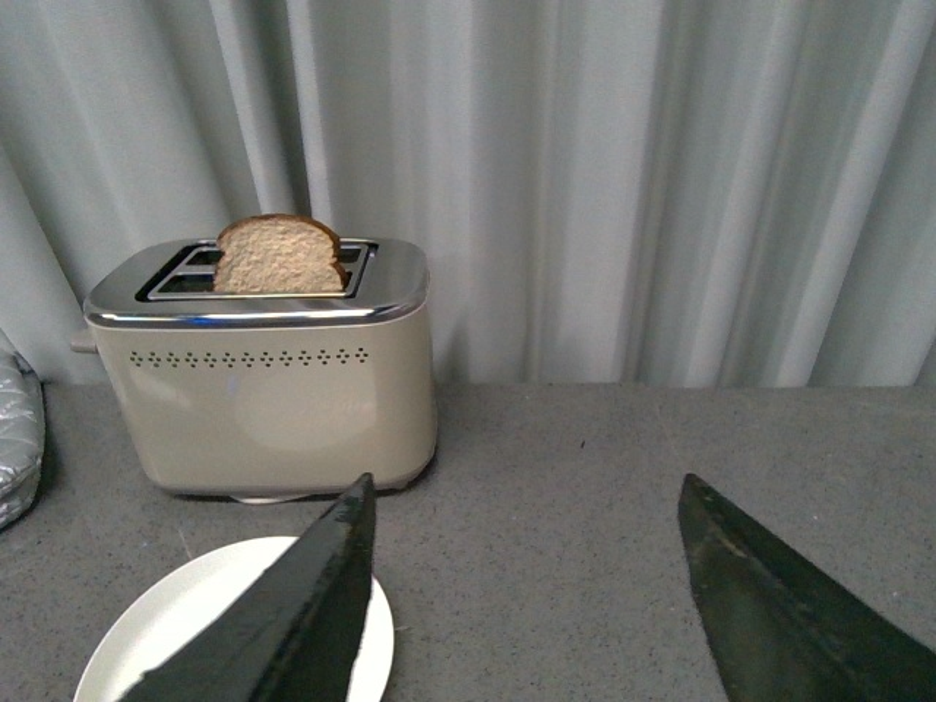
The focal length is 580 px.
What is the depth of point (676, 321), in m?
0.658
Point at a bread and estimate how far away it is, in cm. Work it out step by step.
Pixel: (281, 256)
Edge pixels: (220, 252), (338, 258)
Size in the image = √((338 − 220)² + (258 − 252)²) = 118 px
Real size ≈ 9.0 cm
Distance from the camera = focal length × real size ÷ size in the image = 580 × 9.0 ÷ 118 = 44.2 cm
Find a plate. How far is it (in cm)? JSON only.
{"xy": [185, 603], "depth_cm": 40.7}
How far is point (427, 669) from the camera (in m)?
0.370
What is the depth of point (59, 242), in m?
0.606
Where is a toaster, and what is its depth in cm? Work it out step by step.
Pixel: (265, 366)
Edge pixels: (111, 376), (432, 359)
Size in the image = √((432 − 111)² + (376 − 359)²) = 321 px
Real size ≈ 23.9 cm
Distance from the camera = focal length × real size ÷ size in the image = 580 × 23.9 ÷ 321 = 43.2 cm
